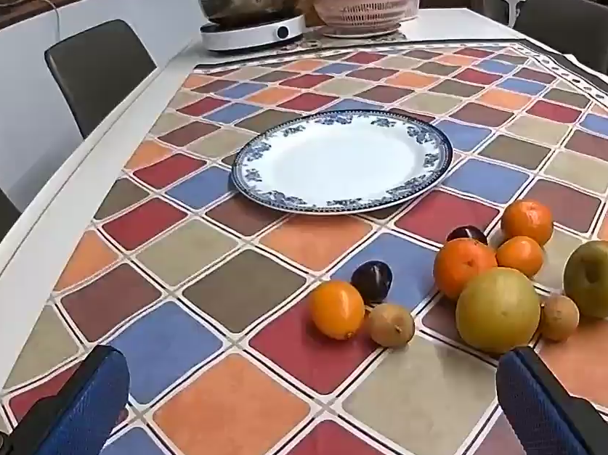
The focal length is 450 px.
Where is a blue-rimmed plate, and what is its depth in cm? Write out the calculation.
Position in the image: (331, 160)
Edge pixels: (232, 168), (451, 155)
Size in pixels = √((451 − 232)² + (168 − 155)²) = 219 px
Actual size ≈ 21.6 cm
Depth = focal length × actual size ÷ size in pixels = 450 × 21.6 ÷ 219 = 44.4 cm
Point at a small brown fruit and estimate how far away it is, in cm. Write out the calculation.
Position in the image: (388, 324)
Edge pixels: (366, 325), (414, 325)
Size in pixels = 414 − 366 = 48 px
Actual size ≈ 2.8 cm
Depth = focal length × actual size ÷ size in pixels = 450 × 2.8 ÷ 48 = 26.2 cm
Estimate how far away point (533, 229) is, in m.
0.292
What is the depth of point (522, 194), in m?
0.371
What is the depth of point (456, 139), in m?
0.474
